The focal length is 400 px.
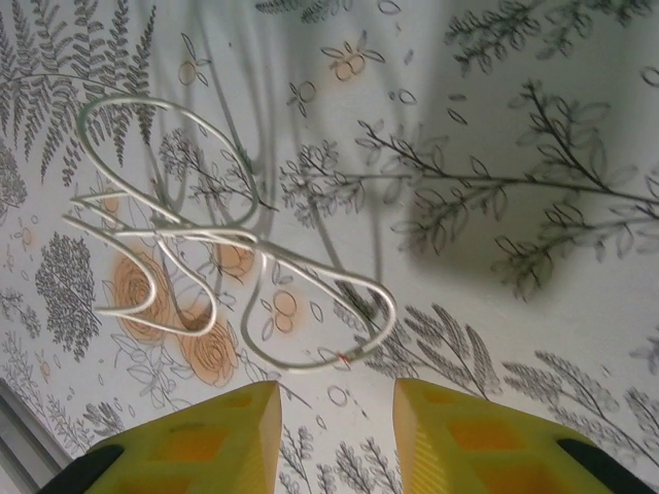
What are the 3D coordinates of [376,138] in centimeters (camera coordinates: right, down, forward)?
(1.2, -2.9, 10.7)

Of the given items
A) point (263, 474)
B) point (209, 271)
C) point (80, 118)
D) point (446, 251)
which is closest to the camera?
point (263, 474)

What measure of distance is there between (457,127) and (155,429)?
0.293 ft

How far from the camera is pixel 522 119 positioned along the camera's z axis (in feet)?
0.291

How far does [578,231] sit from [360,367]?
66mm

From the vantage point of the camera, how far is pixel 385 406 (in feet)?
0.370

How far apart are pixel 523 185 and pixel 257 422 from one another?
0.243 ft

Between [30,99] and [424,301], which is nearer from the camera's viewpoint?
[424,301]

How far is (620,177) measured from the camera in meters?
0.081

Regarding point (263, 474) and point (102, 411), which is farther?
point (102, 411)

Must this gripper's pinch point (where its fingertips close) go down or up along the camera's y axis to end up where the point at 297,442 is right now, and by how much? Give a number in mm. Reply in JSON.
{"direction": "down", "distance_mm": 28}

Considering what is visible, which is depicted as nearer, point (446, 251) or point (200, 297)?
point (446, 251)

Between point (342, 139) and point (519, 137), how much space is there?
0.045 m

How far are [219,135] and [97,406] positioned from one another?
0.150 metres

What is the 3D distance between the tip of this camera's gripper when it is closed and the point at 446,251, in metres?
0.044

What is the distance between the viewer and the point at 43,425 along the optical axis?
224 millimetres

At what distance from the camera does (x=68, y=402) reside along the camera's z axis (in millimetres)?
206

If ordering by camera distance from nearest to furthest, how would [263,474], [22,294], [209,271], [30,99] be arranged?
[263,474] → [209,271] → [30,99] → [22,294]

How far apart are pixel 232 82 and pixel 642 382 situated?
0.135 meters

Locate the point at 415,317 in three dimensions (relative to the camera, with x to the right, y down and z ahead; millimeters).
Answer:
(22, 19, 106)

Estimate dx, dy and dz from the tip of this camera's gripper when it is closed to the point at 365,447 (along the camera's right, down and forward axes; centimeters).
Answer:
(0.8, 2.3, 2.4)

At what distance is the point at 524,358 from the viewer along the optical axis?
0.305 ft

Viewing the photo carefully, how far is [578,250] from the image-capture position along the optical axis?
0.281 ft

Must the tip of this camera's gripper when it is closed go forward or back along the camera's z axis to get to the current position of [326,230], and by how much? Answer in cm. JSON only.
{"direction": "forward", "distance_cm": 2.4}

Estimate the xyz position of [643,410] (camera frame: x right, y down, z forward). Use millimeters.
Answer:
(64, 34, 82)

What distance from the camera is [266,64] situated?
0.402 feet

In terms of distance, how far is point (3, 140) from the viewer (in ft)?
0.707
